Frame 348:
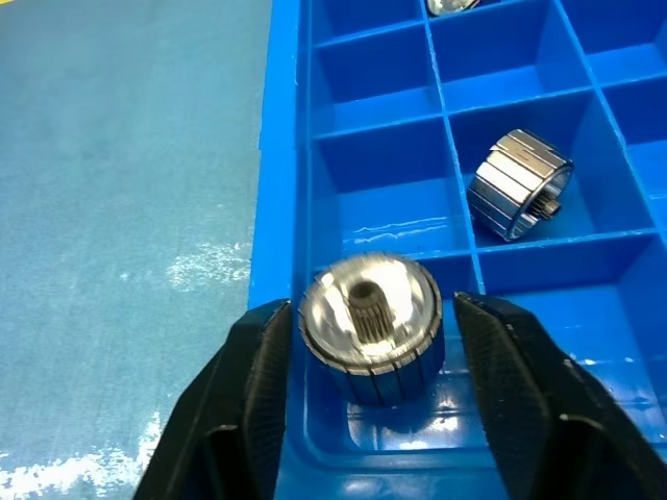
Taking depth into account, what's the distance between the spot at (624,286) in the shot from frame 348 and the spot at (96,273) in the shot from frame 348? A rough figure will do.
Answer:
around 240 millimetres
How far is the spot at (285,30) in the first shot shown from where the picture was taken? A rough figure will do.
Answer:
around 163 millimetres
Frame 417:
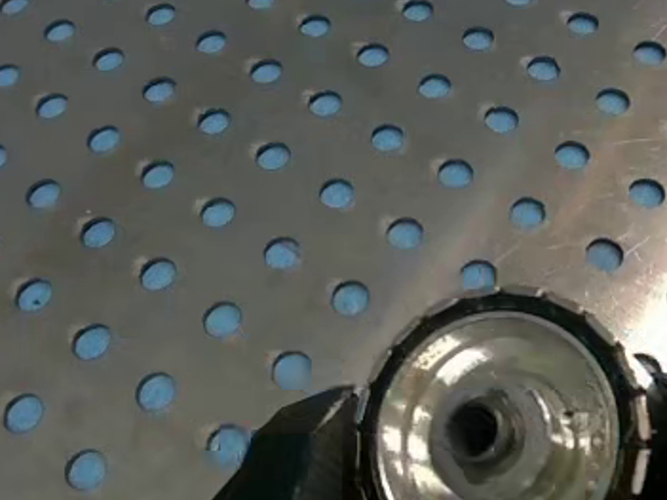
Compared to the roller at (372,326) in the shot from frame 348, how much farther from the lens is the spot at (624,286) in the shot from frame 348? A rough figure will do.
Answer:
around 29 millimetres
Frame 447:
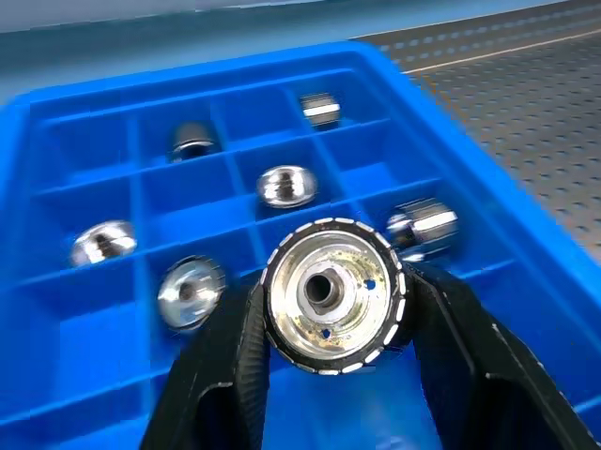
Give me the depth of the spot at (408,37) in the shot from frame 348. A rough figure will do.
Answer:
around 170 millimetres
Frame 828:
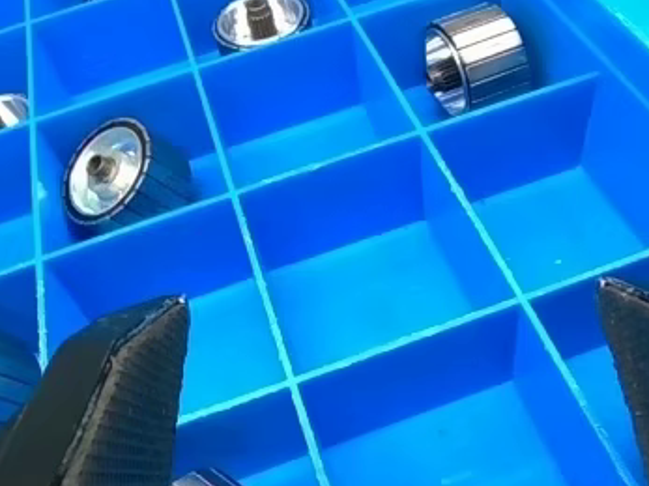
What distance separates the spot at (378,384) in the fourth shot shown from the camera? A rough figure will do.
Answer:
around 170 millimetres
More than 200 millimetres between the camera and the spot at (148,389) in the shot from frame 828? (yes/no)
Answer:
no
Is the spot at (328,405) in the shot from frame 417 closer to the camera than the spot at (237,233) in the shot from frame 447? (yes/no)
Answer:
yes
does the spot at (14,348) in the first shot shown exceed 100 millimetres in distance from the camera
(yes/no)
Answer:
yes
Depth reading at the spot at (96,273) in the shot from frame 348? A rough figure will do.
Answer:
around 221 millimetres
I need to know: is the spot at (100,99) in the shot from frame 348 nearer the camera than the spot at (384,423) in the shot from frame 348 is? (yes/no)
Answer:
no
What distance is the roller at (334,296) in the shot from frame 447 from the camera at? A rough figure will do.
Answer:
around 93 millimetres
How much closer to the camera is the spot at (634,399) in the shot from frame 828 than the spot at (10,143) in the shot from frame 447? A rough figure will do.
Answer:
80 millimetres
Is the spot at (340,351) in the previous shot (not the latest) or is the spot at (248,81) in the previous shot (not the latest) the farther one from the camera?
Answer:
the spot at (248,81) in the previous shot (not the latest)
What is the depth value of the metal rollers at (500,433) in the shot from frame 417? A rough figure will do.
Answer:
around 90 millimetres
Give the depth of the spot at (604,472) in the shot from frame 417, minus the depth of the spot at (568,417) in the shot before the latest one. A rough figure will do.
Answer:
30 millimetres
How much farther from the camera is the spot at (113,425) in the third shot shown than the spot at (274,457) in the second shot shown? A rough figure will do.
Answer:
61 millimetres
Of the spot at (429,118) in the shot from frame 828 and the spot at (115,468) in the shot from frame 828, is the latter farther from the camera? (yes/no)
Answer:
no
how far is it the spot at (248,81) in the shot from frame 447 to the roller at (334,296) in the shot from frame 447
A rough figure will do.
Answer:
around 178 millimetres
